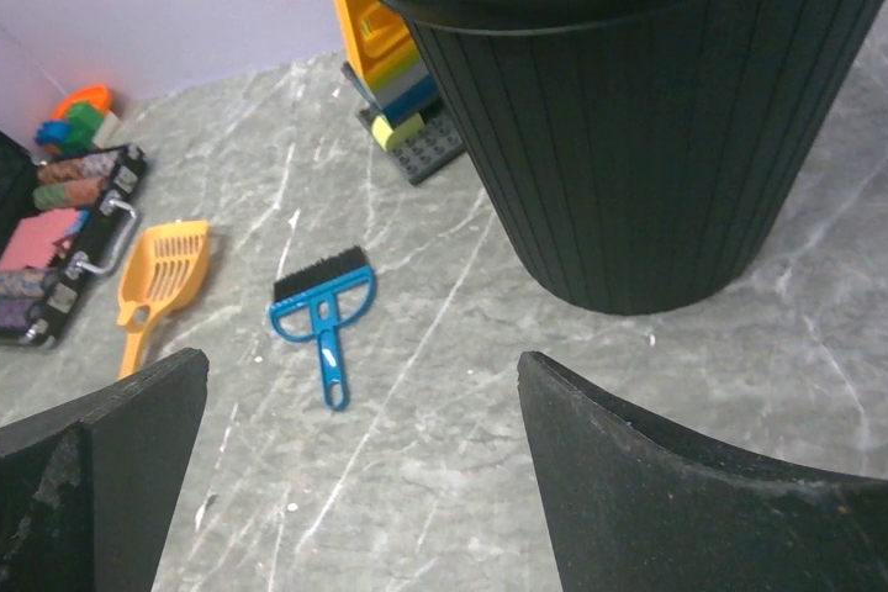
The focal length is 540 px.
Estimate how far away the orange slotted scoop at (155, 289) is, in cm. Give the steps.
Real size ≈ 16.1 cm
Endpoints: (123, 354), (189, 222)
Size in the image = sqrt((189 - 123)^2 + (354 - 222)^2) = 148 px
Depth = focal length * real size / size in the image = 540 * 16.1 / 148 = 58.7 cm
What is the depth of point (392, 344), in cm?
45.0
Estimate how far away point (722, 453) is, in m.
0.082
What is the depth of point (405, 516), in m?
0.375
